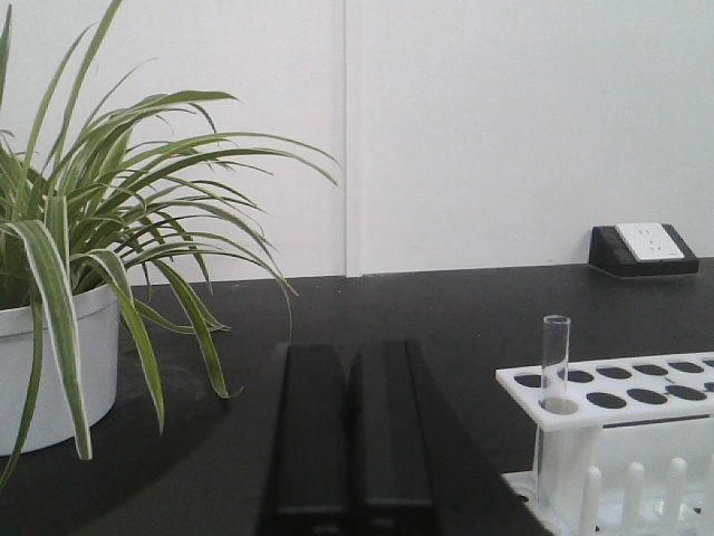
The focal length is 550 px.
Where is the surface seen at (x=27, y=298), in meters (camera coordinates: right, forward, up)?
(-0.247, 0.432, -0.043)

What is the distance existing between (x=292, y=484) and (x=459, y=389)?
1.655 ft

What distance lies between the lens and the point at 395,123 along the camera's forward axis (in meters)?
0.885

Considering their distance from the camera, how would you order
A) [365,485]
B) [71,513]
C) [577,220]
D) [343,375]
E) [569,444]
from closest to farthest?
[365,485], [343,375], [569,444], [71,513], [577,220]

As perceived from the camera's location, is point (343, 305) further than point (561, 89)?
No

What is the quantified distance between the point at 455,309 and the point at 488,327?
7.1 centimetres

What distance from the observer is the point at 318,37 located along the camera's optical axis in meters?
0.834

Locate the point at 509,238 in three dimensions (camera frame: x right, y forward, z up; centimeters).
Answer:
(28.9, 96.9, 0.9)

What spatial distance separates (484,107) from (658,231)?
0.388 m

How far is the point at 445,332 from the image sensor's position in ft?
2.275

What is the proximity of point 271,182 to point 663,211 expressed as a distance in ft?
2.320

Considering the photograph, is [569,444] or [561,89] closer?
[569,444]

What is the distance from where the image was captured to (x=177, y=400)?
529 millimetres

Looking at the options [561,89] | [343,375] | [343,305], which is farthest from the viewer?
[561,89]

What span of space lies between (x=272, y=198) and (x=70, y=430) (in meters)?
0.487

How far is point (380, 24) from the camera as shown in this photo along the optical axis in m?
0.845

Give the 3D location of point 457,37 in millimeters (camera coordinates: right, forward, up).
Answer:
(178, 870, 324)

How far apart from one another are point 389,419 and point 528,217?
36.81 inches

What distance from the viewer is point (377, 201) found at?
912mm

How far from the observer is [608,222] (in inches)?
39.16

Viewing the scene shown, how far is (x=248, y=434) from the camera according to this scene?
0.273 feet

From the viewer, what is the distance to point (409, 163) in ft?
2.969

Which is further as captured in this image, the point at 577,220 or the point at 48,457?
the point at 577,220
